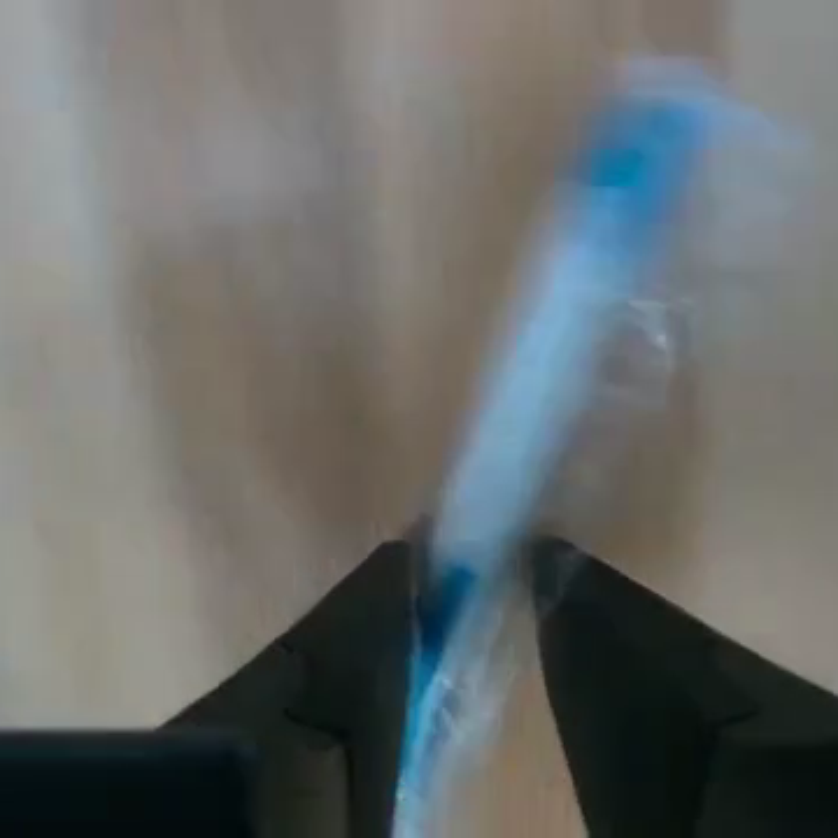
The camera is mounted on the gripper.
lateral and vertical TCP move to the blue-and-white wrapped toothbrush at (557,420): 0.3 in to the right, 0.9 in up
